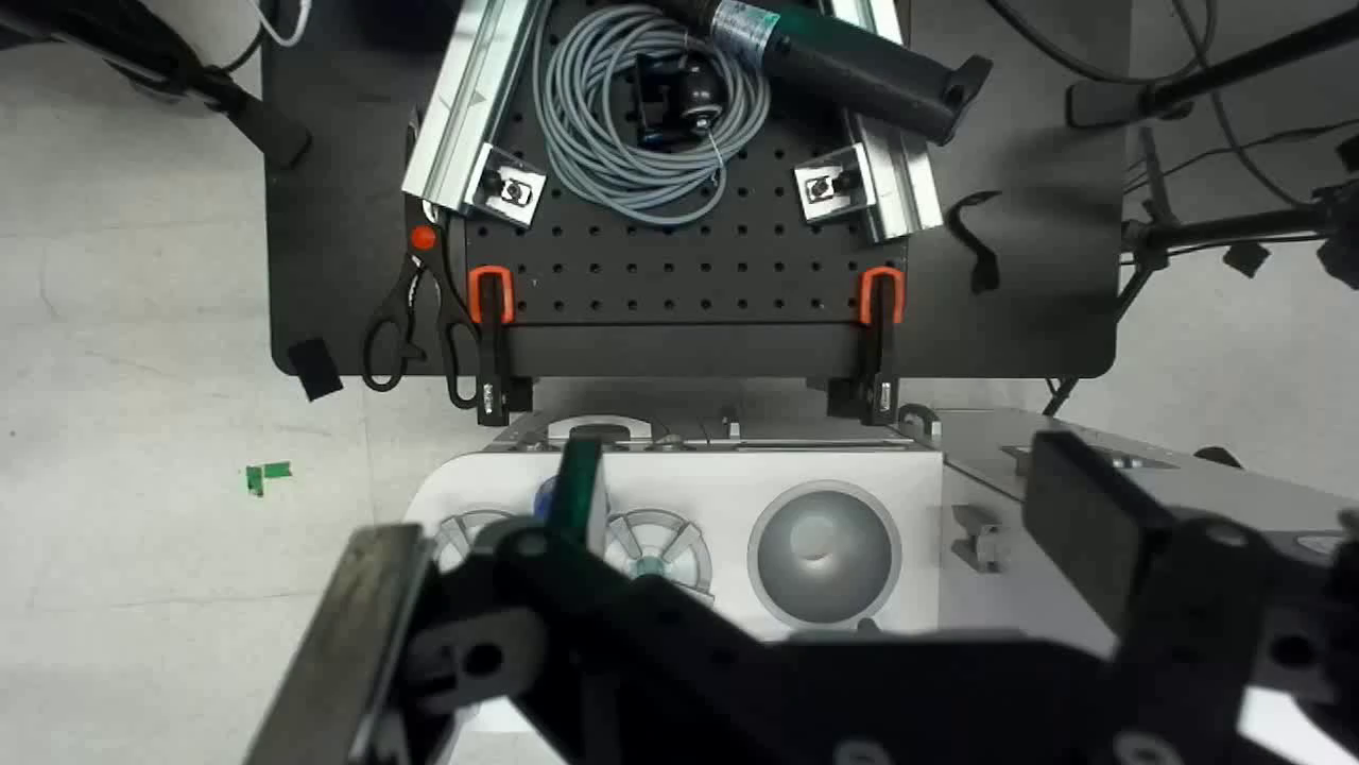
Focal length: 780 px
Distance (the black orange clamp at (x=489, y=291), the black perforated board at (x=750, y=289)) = 18.2 centimeters.
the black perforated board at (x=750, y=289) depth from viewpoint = 55.9 centimeters.
